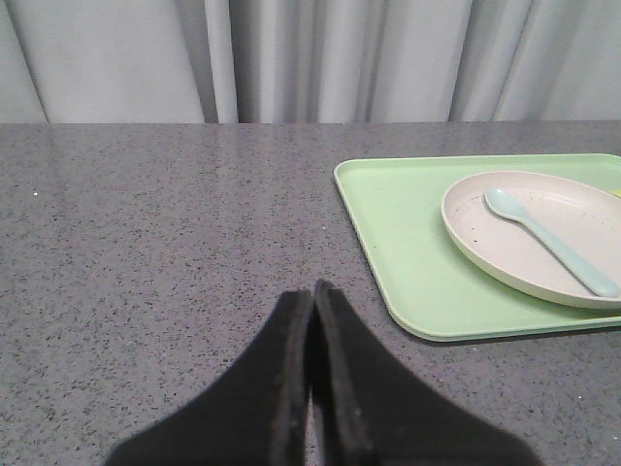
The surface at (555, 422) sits 29.5 cm from the camera.
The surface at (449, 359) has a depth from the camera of 33.2 cm.
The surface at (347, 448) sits 6.2 cm from the camera.
